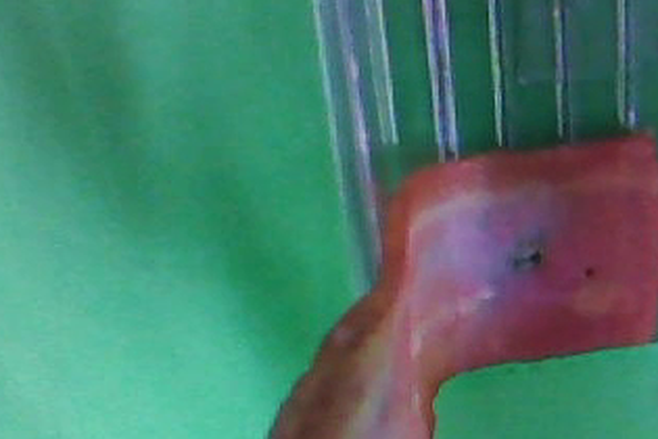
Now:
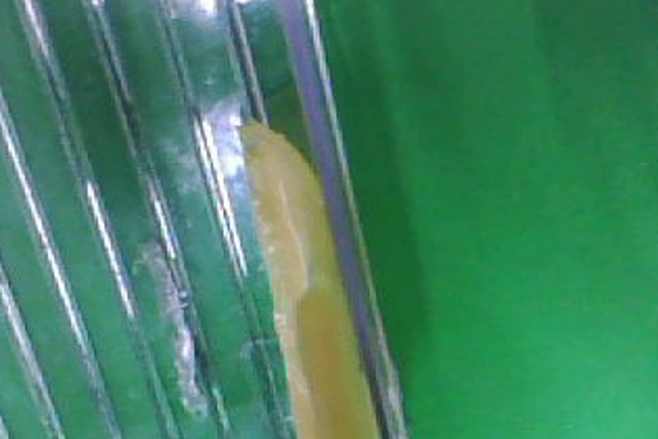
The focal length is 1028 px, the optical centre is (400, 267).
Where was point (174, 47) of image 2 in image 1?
out of view
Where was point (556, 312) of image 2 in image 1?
out of view
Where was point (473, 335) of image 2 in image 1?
out of view
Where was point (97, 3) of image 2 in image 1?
out of view
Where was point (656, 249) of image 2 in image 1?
out of view
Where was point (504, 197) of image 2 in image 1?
out of view
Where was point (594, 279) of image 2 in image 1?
out of view
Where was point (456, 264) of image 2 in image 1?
out of view
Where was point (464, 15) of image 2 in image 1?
out of view
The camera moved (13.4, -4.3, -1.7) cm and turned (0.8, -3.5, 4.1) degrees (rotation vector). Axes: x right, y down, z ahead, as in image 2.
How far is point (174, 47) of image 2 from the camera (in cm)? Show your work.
Match in image 1: out of view, so can't triangulate
Depth by eye ≈ 17.9 cm
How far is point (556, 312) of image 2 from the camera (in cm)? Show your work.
Match in image 1: out of view, so can't triangulate
Depth by eye ≈ 20.1 cm
